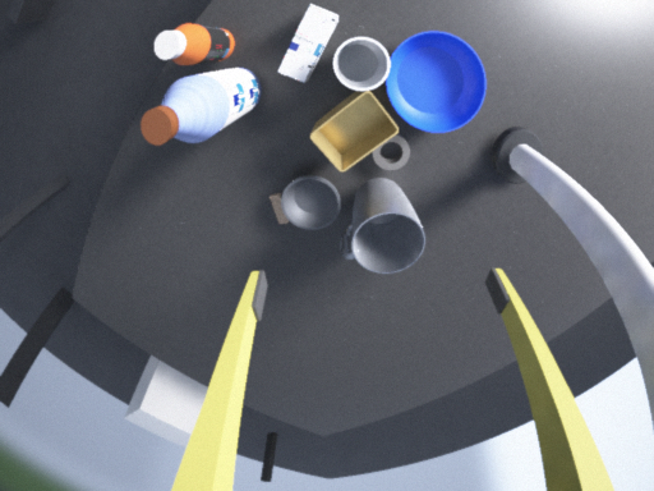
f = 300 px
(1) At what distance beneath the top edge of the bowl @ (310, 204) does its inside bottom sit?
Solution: ~0.023 metres
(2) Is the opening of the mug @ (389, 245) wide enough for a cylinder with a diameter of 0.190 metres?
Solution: No
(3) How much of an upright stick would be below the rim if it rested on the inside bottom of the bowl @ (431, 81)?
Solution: ~0.032 metres
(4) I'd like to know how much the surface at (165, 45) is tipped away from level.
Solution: ~0 degrees
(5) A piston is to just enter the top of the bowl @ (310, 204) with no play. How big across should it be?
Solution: ~0.080 metres
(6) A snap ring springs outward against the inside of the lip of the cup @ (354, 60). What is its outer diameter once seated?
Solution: ~0.054 metres
